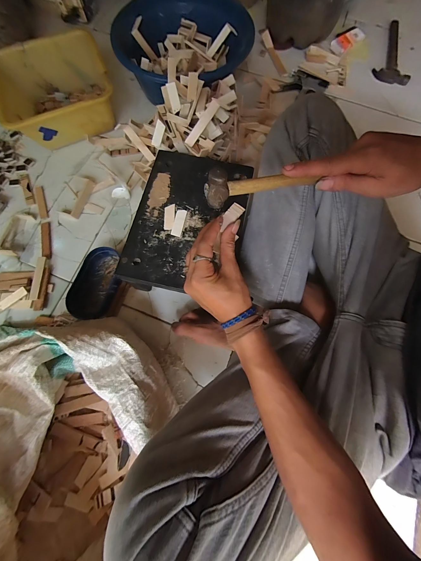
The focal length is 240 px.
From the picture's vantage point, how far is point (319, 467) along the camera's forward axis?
0.240 m

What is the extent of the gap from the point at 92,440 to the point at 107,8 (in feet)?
4.062

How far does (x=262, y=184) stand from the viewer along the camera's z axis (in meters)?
0.263

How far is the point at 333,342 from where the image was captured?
1.211ft

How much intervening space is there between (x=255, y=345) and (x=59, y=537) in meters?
0.492

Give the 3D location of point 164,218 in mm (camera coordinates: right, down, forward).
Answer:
(-87, -120, 436)

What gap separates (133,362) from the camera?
399 millimetres

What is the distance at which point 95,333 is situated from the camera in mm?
393

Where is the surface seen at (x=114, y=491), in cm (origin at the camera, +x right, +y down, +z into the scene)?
(-16.7, 35.9, 44.5)

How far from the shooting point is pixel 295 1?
0.591 metres

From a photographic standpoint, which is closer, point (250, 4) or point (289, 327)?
point (289, 327)

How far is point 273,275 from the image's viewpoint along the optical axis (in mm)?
434

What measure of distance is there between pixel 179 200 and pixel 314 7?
2.371 feet

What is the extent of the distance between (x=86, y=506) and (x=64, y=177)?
0.703 metres

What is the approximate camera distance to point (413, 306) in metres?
0.342

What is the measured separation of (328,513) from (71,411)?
0.440 m

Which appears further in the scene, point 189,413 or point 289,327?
point 289,327

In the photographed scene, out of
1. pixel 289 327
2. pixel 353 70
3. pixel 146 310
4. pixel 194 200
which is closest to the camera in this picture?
pixel 289 327

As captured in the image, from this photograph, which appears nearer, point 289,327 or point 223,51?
point 289,327

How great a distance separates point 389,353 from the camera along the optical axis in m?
0.334

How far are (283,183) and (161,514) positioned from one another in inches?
13.54

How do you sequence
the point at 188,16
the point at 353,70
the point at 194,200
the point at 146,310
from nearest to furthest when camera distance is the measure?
the point at 194,200
the point at 146,310
the point at 188,16
the point at 353,70

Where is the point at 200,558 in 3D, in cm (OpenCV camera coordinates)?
(-0.9, 22.4, 21.6)
